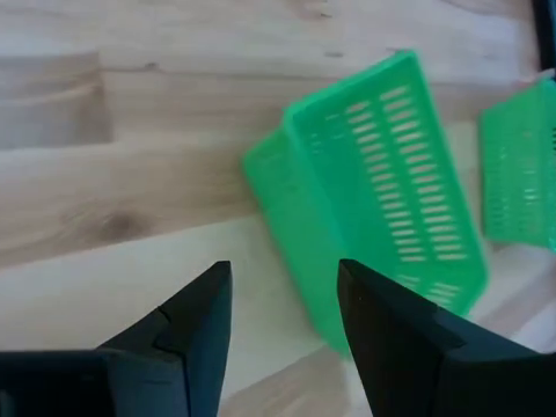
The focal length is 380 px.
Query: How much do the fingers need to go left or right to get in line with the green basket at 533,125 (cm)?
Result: Right by 23.6 cm
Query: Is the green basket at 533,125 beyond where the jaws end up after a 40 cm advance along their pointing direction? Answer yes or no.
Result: No
